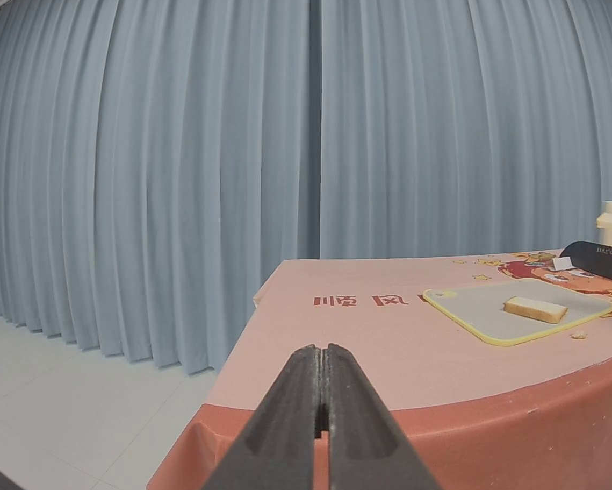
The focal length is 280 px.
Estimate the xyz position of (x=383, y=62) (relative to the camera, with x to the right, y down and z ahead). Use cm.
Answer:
(37.5, -86.3, 113.1)

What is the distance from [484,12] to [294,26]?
102.9cm

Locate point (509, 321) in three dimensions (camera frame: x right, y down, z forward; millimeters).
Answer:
(257, 105, 306)

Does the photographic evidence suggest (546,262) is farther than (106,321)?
No

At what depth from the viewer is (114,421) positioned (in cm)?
96.2

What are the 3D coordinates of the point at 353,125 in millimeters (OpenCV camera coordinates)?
(215, -531, 1167)

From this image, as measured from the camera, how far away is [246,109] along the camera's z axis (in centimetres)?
117.9

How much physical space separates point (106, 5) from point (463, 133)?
7.305ft

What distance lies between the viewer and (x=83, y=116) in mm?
1230

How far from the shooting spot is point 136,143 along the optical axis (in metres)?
1.239

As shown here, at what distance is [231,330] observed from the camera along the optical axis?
1356 millimetres

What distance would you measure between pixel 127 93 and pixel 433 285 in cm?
162.6

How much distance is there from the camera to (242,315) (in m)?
1.343

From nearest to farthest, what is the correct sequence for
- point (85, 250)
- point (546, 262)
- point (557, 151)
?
point (546, 262), point (557, 151), point (85, 250)

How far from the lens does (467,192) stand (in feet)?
3.794

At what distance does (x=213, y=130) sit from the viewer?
1.203 m

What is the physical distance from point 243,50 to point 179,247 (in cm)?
101.2

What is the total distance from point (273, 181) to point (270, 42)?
67.5 centimetres

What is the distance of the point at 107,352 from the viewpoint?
4.736 ft

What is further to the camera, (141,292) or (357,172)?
(141,292)

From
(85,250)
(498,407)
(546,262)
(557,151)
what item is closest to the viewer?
(498,407)

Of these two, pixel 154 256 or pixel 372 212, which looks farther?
pixel 154 256

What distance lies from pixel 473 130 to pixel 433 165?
27.4cm
